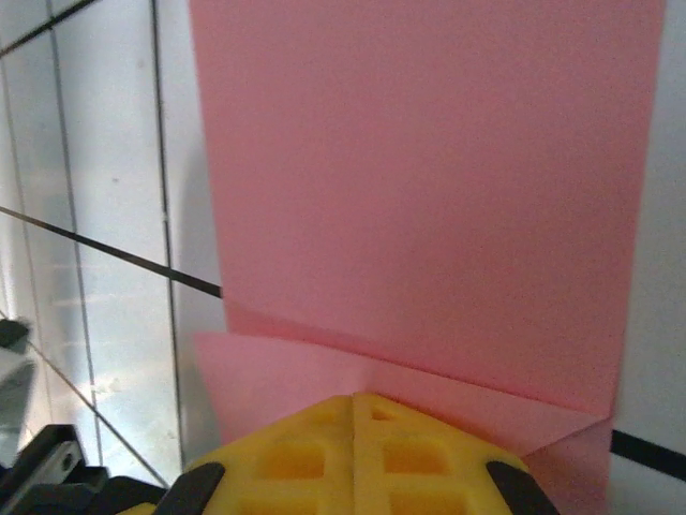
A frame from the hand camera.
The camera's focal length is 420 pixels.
3D dist the spot at (189, 192) to the spot at (300, 133) (cm)	5.4
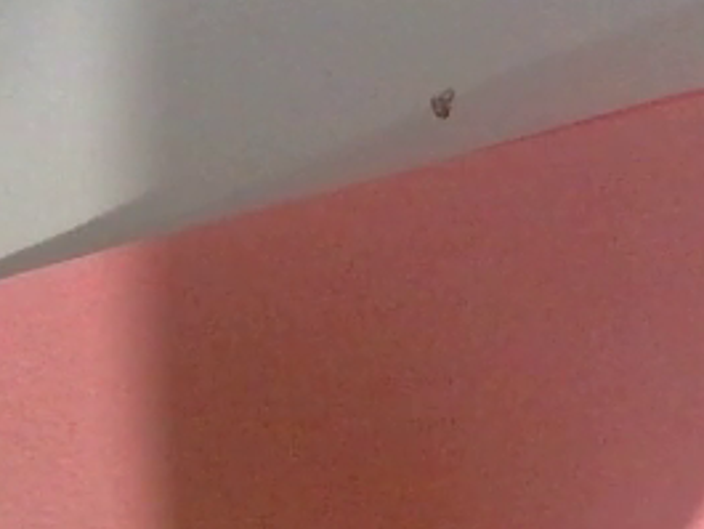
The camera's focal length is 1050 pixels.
3D dist the spot at (251, 378) to the spot at (596, 190) (cm)	3.4
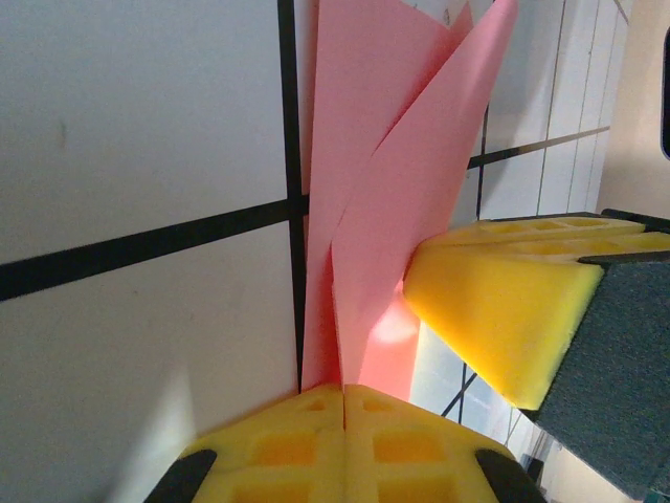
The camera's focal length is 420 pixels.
3D dist the spot at (70, 345) to the spot at (254, 198) (cm)	3.4
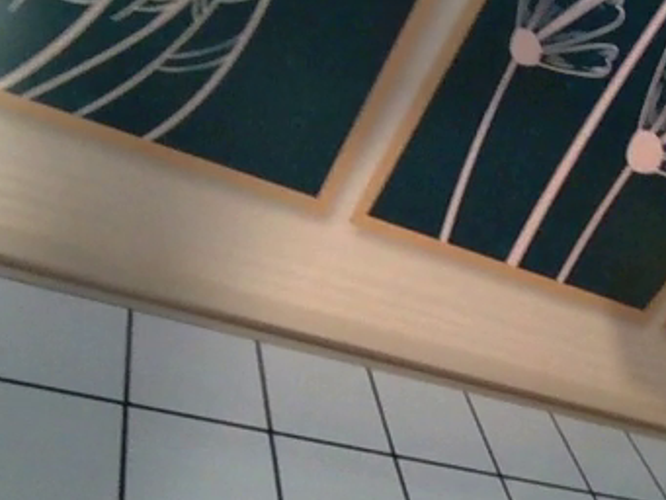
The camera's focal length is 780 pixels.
3D dist the spot at (20, 340) to the spot at (432, 342) (cm)	34.9
